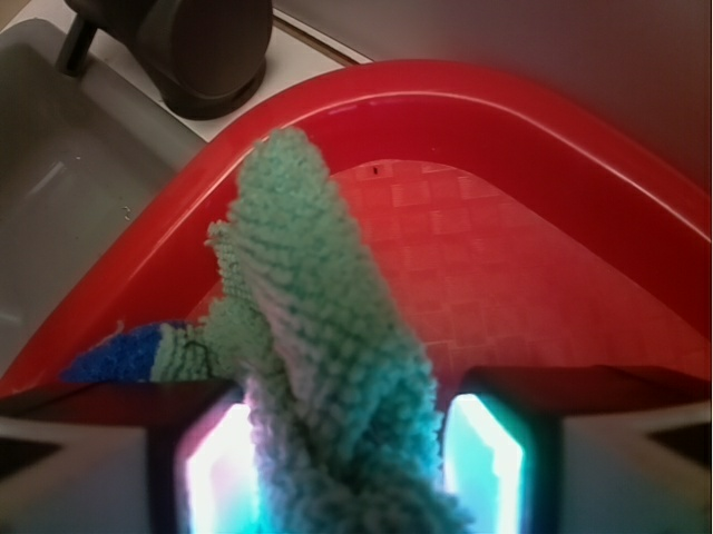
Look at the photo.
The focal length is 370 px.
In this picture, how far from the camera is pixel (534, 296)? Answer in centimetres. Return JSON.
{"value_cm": 9.3}
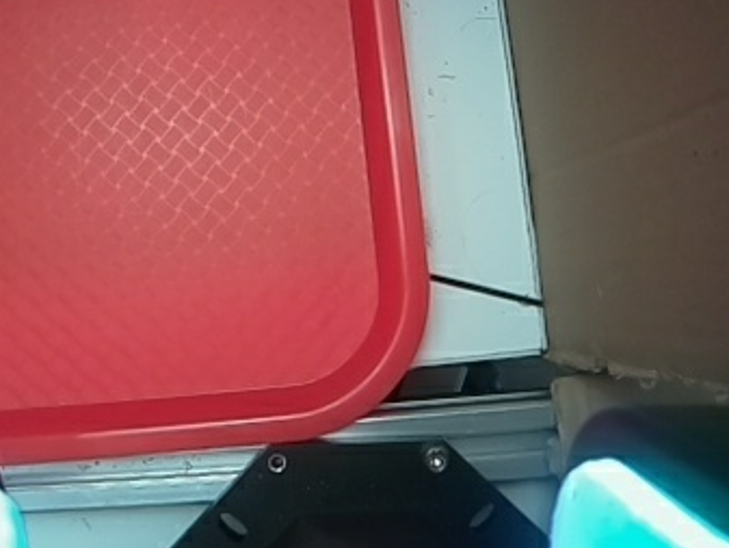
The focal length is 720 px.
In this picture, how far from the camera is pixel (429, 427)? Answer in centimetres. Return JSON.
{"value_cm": 30.2}
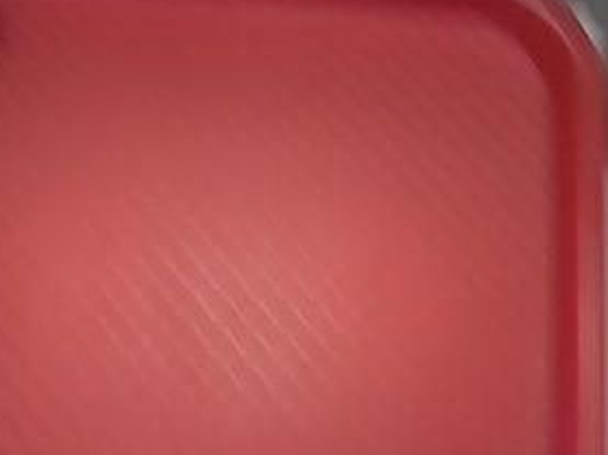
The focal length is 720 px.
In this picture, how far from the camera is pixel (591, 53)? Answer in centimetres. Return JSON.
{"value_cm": 30.0}
